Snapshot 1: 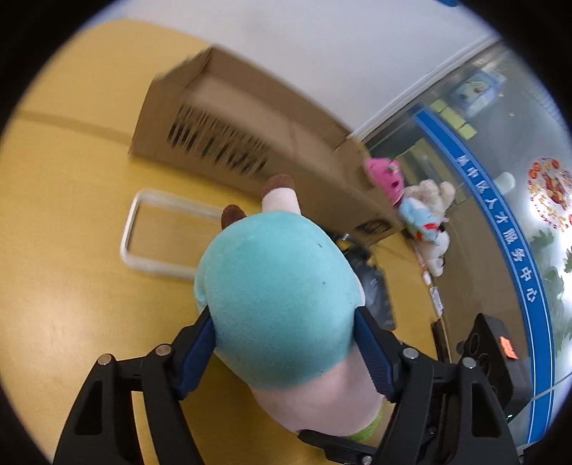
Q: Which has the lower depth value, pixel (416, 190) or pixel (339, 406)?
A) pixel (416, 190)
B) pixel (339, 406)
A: B
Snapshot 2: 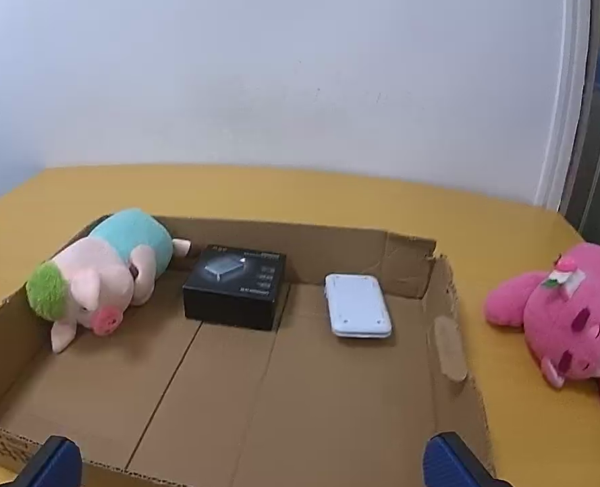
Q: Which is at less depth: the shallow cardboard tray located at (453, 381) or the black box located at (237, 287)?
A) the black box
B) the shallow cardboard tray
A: B
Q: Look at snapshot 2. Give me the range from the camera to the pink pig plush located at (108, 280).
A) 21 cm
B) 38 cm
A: B
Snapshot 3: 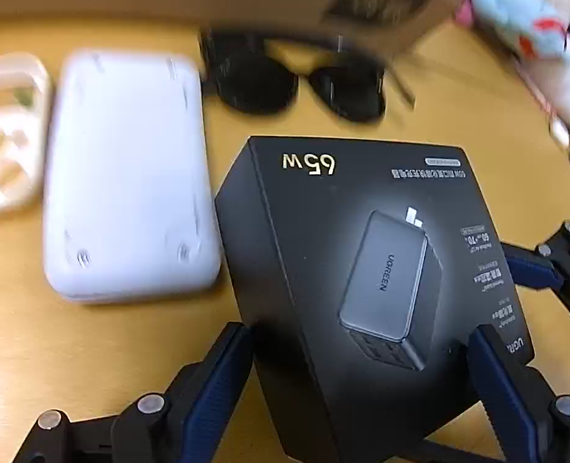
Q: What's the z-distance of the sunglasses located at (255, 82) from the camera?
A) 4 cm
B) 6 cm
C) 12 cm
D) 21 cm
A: D
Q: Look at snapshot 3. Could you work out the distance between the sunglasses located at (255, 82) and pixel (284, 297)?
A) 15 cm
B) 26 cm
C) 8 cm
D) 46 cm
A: A
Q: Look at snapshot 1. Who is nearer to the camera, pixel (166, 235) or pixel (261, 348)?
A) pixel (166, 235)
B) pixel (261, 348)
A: B
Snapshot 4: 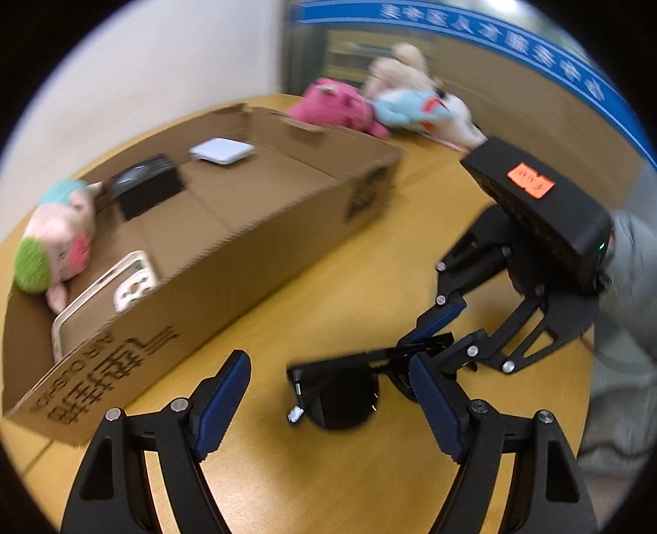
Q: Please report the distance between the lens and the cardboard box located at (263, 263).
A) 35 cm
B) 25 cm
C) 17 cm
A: C
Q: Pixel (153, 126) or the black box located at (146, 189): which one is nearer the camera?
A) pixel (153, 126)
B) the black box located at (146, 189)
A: B
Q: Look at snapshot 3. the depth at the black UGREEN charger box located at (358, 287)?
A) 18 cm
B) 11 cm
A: B
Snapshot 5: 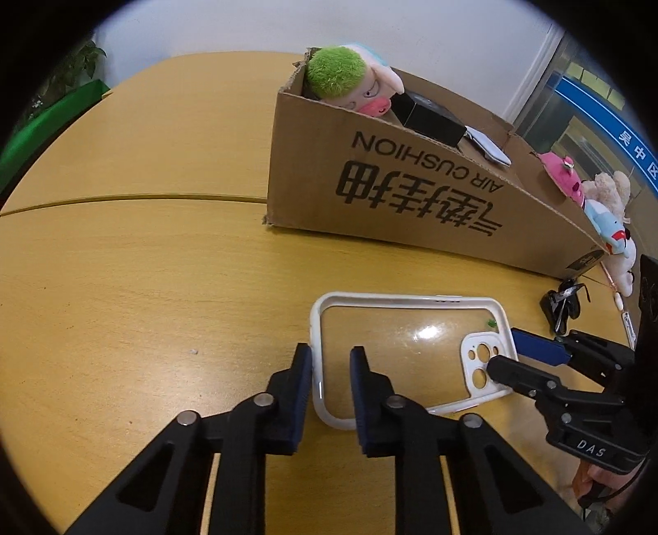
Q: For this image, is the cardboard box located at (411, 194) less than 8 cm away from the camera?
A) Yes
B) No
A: B
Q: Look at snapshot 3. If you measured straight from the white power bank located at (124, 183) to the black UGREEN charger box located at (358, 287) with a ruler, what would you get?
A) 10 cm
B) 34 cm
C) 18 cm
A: A
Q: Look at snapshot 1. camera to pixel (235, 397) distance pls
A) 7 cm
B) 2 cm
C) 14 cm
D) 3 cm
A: C
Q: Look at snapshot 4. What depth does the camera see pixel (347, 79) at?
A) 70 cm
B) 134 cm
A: A
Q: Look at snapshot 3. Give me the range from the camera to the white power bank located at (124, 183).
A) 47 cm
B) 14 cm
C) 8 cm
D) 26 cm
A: B
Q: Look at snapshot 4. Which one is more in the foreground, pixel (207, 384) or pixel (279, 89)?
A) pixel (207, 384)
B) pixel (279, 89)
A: A
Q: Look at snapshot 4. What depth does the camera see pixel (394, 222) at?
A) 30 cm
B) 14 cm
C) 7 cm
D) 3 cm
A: A
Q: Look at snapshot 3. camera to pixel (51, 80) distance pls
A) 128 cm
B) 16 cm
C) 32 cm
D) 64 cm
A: B
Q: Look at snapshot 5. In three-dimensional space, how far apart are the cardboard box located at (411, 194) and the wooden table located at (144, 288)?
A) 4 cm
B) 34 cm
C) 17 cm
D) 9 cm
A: C
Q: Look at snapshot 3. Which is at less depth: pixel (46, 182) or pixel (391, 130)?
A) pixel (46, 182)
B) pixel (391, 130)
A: A
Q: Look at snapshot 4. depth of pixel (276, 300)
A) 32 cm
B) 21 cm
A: B
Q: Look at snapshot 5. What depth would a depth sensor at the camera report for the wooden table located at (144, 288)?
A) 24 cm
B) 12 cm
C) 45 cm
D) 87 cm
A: B
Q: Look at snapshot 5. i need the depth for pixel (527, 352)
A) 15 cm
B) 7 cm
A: A
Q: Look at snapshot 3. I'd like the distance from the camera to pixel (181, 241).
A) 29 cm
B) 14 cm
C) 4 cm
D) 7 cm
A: B
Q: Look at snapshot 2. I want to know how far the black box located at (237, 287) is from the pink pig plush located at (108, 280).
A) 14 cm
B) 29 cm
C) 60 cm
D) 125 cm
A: A
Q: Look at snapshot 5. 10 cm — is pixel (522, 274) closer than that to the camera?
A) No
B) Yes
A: A
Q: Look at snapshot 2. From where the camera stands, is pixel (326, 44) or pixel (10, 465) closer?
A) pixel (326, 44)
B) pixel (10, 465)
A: B
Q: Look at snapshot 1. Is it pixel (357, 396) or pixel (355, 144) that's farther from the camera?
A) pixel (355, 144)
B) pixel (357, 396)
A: A
